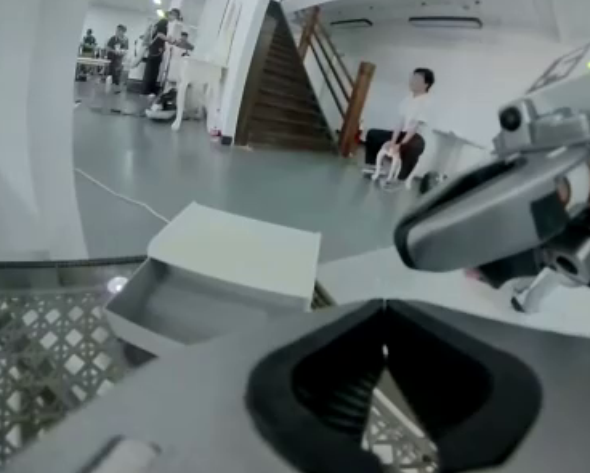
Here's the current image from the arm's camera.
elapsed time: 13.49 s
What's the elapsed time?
The elapsed time is 13.49 s.
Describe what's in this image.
A wide-angle view over a dark gripper shows a pale box with a lid, another robotic-looking device on the right, and a large room with a wooden staircase and several people in the background.
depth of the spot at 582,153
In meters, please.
The camera sees the spot at 582,153 at a depth of 0.06 metres.
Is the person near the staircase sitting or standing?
They're sitting.
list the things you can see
I can see black gripper jaws, a pale box, a grey mechanical device, a patterned lattice surface, a wooden staircase, a white cable on the floor and several people.
